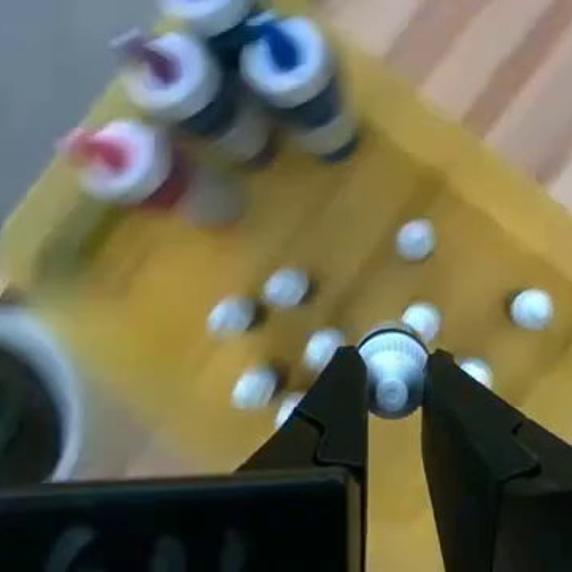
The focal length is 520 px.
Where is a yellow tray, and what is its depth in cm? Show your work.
Position in the image: (126, 309)
Edges: (196, 461), (456, 126)
Span in pixels = √((456 − 196)² + (461 − 126)²) = 424 px
Real span ≈ 23.6 cm
Distance from the camera = focal length × real span ÷ span in pixels = 520 × 23.6 ÷ 424 = 28.9 cm
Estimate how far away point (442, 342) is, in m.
0.274
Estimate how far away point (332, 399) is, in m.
0.081
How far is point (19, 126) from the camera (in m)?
1.146
